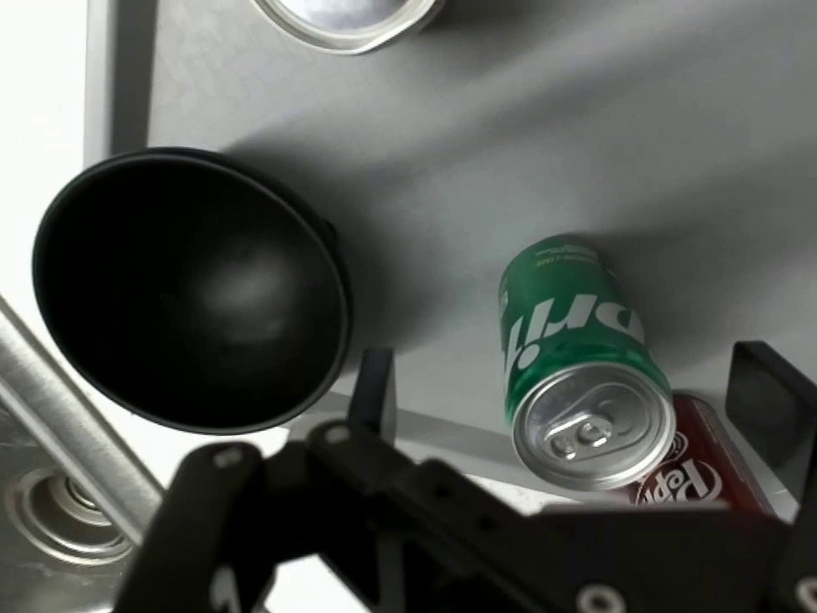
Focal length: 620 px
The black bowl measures 0.121 metres across.
